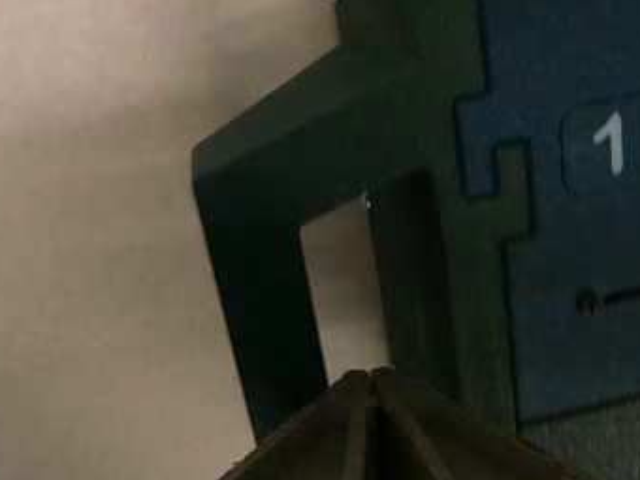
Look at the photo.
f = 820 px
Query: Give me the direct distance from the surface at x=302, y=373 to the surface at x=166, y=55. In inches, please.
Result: ~3.8 inches
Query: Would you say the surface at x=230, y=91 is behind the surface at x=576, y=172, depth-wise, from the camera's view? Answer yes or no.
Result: Yes
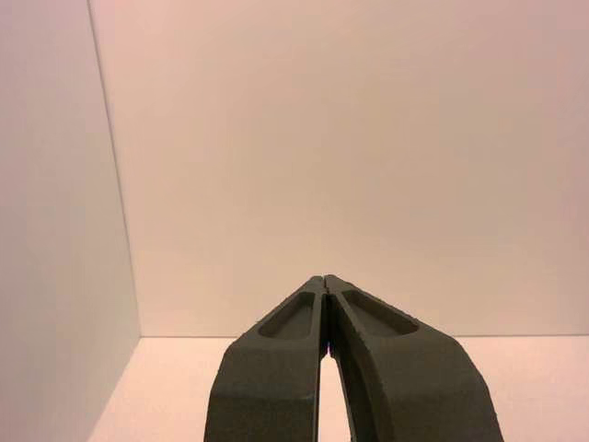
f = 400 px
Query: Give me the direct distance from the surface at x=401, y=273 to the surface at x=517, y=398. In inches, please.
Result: ~8.6 inches
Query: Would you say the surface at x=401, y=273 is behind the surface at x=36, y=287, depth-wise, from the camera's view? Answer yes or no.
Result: Yes
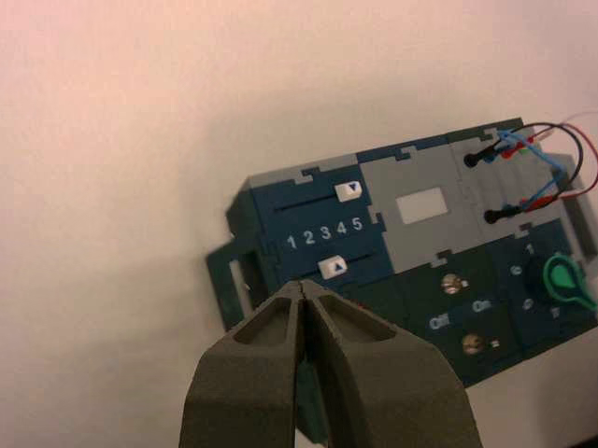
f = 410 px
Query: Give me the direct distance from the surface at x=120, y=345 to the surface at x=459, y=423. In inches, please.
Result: ~13.6 inches
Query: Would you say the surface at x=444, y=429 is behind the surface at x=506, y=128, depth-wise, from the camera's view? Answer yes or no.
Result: No
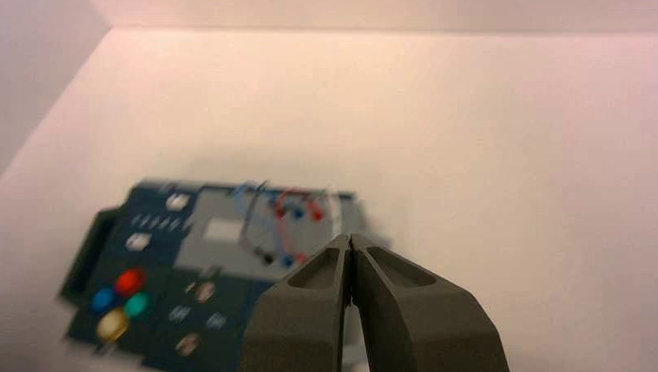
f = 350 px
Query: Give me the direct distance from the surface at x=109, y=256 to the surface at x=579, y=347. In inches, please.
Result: ~21.0 inches
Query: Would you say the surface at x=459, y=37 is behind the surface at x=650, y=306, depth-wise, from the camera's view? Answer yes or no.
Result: Yes
